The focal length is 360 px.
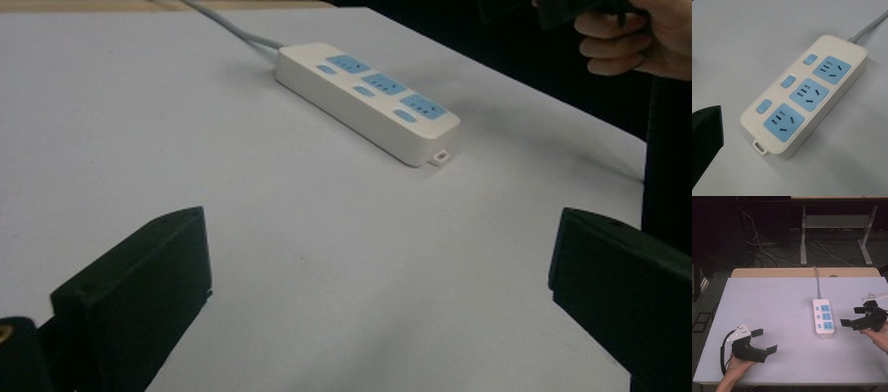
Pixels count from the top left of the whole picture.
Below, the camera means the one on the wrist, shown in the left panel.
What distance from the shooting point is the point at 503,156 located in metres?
0.339

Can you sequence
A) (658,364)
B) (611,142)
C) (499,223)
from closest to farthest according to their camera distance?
(658,364) → (499,223) → (611,142)

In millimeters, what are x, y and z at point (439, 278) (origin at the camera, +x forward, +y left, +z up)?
(203, -54, -47)

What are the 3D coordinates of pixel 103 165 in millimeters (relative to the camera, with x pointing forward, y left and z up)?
(202, 139, 18)

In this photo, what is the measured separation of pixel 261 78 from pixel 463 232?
0.226m

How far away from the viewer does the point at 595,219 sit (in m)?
0.081

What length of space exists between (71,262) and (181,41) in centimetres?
26.5

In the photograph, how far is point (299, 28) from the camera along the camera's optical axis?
1.490 feet

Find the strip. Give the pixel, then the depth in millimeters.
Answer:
[367, 93], 295 millimeters

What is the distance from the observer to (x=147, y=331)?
0.210 feet

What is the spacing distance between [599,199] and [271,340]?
1.055 feet

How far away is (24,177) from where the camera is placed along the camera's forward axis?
0.182 metres

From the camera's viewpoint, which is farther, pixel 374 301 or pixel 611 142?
pixel 611 142

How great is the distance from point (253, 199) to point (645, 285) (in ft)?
0.602

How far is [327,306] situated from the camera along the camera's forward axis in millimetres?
172

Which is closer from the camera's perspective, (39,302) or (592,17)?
(39,302)

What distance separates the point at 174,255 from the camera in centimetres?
7.0

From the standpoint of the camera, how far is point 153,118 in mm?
246
